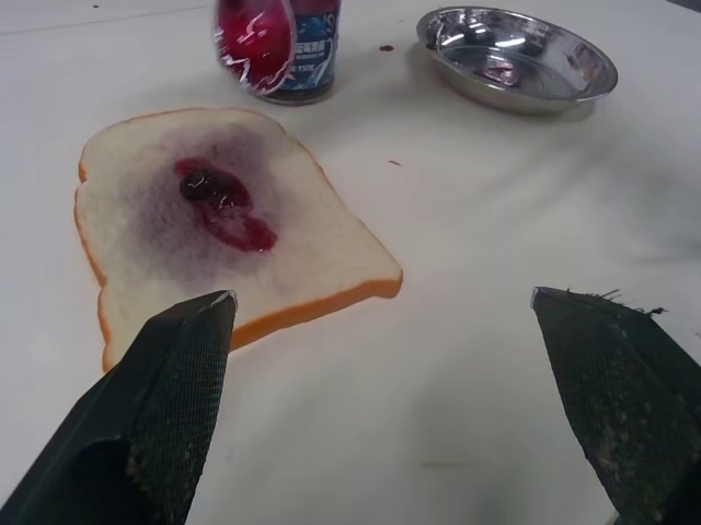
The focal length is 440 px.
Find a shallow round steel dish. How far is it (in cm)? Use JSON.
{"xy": [518, 56], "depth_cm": 34.5}
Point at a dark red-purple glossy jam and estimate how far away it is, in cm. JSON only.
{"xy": [221, 202], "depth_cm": 18.3}
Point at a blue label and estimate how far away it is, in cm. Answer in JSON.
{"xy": [313, 53], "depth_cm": 24.2}
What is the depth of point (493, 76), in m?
0.324
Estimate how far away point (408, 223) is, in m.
0.208
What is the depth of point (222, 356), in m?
0.095
